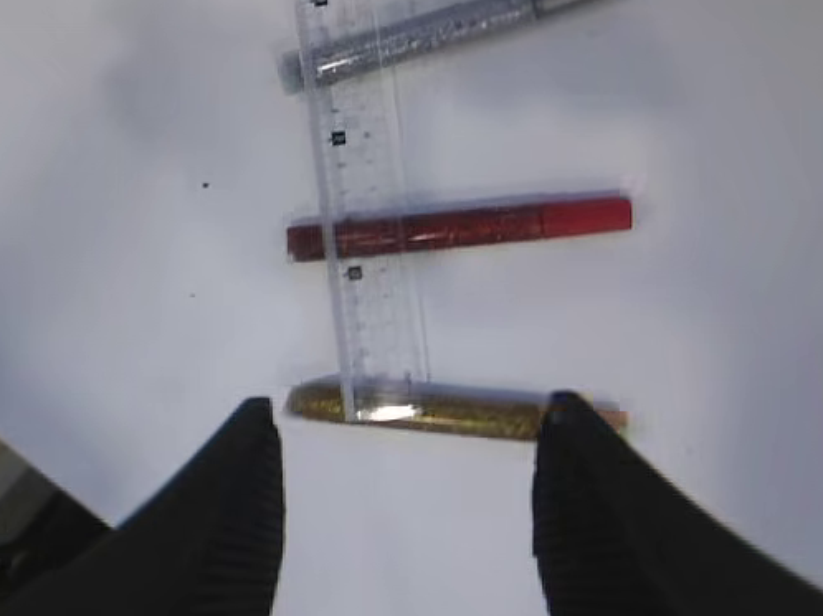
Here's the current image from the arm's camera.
**Which way is the ruler @ (354, 109) from the fingertips, left or right, and how far? [centimeters] Format: JSON Positive means right.**
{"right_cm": -1.5}

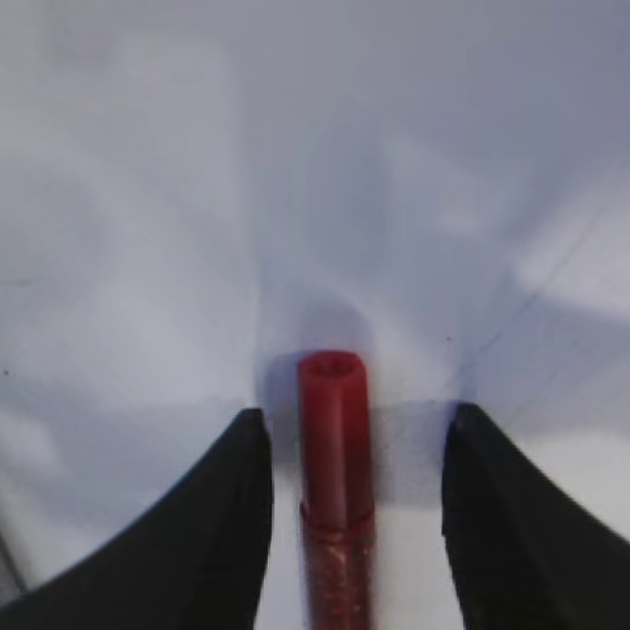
**Which way is the red glue pen @ (337, 505) from the fingertips, left or right, and how far? [centimeters] Format: JSON Count right as positive.**
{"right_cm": -0.3}

